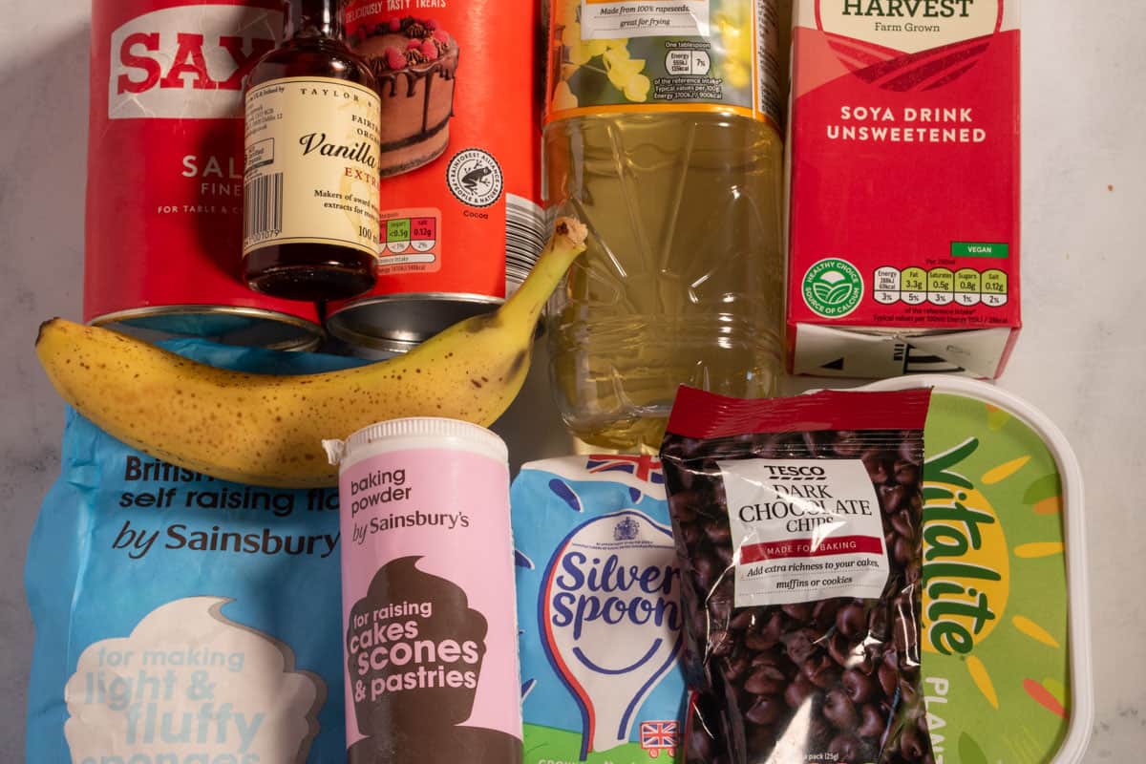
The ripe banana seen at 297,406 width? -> about 3.4 cm
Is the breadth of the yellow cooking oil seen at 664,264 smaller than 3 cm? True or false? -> false
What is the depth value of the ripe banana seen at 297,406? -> about 54.4 cm
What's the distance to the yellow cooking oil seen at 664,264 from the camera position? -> about 59.9 cm
